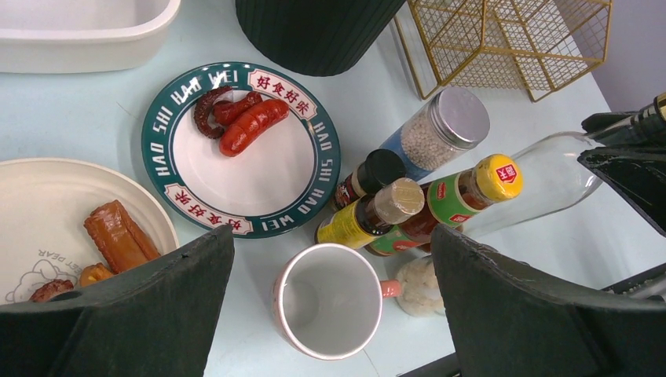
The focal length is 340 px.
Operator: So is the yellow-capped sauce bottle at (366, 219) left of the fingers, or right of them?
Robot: right
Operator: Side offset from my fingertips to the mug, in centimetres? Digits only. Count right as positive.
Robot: -0.4
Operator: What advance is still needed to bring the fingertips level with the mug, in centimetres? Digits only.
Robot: 4.7
